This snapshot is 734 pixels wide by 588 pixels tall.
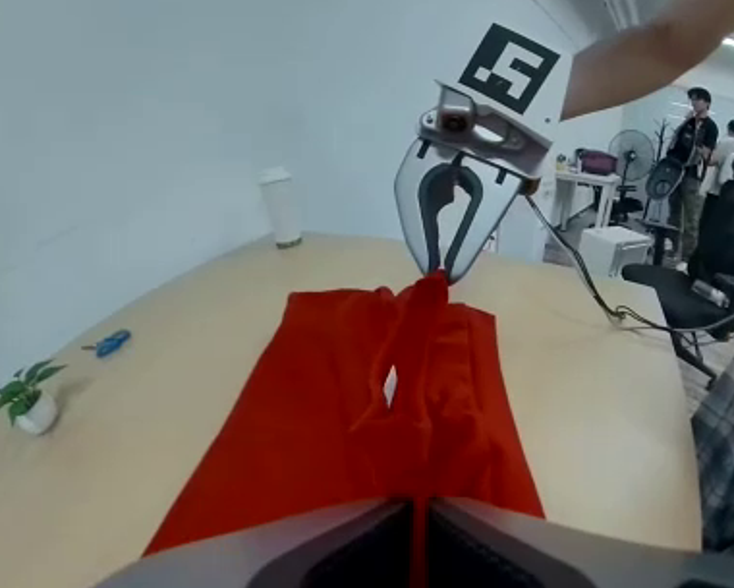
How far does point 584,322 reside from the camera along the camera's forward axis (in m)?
0.315

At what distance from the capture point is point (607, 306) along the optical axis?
32.4 centimetres

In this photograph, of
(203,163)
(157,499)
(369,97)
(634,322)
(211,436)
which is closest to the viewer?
(157,499)

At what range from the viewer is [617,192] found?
289.8 centimetres

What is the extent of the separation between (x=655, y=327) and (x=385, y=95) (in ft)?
3.932

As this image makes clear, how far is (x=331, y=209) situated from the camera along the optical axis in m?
1.078

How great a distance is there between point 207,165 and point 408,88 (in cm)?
86.4

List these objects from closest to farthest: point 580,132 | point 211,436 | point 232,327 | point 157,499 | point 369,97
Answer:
point 157,499 → point 211,436 → point 232,327 → point 369,97 → point 580,132

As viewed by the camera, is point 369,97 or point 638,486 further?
point 369,97

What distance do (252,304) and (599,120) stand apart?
4661 mm

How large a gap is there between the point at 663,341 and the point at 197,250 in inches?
40.67

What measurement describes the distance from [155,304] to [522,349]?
2.311 feet

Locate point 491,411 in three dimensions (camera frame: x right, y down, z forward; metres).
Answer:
(0.100, 0.093, 0.208)

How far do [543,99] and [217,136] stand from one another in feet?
2.828

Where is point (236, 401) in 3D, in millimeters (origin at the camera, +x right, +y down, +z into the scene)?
(-130, 100, 266)

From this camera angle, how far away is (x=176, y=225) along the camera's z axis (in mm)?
756

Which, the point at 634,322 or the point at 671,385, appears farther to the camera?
the point at 634,322

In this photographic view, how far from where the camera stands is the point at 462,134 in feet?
0.667

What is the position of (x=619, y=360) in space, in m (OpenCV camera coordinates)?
(0.273, 0.062, 0.242)

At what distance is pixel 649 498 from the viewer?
4.51 inches

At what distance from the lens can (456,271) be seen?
8.60 inches

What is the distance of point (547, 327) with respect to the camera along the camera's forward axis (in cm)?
31.6

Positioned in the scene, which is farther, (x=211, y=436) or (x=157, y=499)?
(x=211, y=436)
